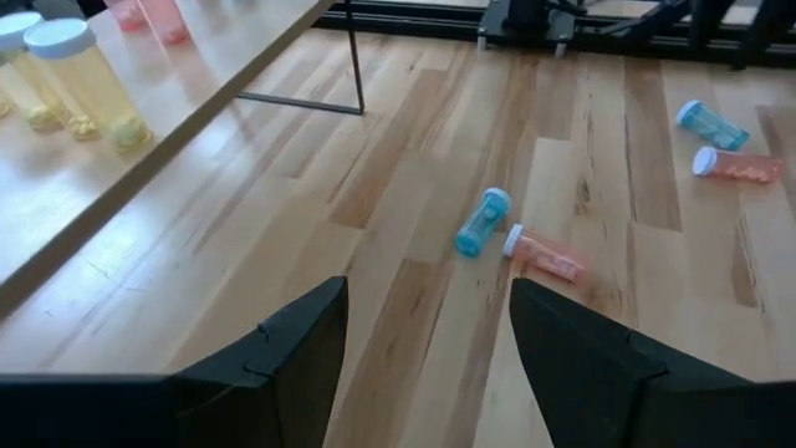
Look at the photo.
When the wrist drifts left in the image from above the pink bottle @ (537,253), is it going away from or toward the yellow bottle @ (62,39)?
=> toward
Would moving the pink bottle @ (537,253) a bit to the right, as the camera sees it, bring it sideways closer to the yellow bottle @ (62,39)?
=> no
Which of the pink bottle @ (537,253) or the yellow bottle @ (62,39) could the wrist camera touch with a longer straight move?
=> the pink bottle
If the items were listed from top to bottom as they appear in the image, would the blue bottle @ (476,230) come before the yellow bottle @ (62,39)?
=> no
